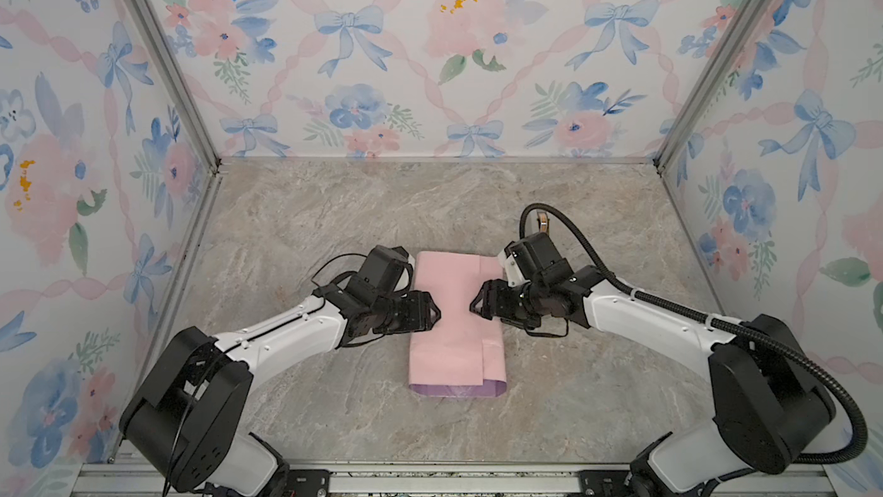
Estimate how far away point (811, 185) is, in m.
0.820
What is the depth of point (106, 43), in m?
0.867
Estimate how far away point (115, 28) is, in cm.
88.7
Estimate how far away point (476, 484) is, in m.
0.774
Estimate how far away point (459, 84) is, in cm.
111.6
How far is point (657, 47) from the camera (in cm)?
104.0
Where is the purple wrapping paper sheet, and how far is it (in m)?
(463, 353), 0.837 m
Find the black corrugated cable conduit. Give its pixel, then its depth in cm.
(630, 288), 59.1 cm
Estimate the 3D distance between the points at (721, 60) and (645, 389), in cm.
71.6
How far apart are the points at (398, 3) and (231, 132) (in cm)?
54.7
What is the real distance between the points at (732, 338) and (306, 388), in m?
0.679
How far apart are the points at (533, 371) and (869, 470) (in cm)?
49.9
